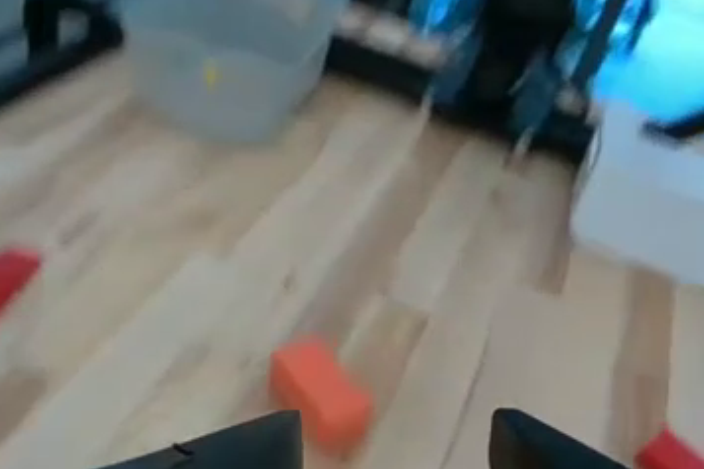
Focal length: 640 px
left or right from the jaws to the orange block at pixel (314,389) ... Left
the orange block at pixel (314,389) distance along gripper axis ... 23.4 cm
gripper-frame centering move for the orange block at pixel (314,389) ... Left 2.5 cm, then down 10.1 cm
